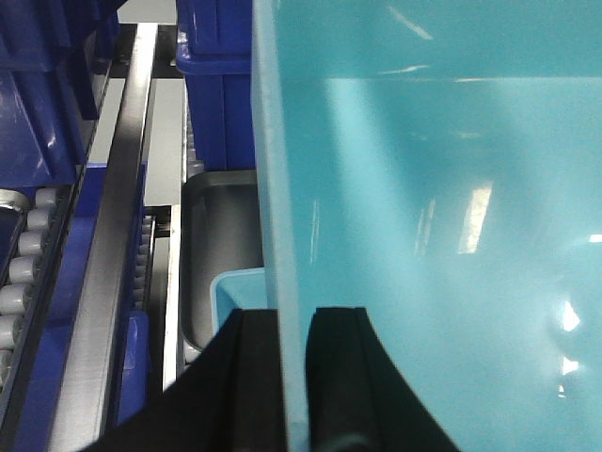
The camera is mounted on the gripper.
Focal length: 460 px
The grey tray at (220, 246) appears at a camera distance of 21 inches.
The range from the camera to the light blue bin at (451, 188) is 8 inches.
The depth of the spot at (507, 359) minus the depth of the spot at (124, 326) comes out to -9 inches.
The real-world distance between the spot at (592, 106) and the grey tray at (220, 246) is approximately 15 inches.
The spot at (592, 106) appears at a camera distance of 9 inches.
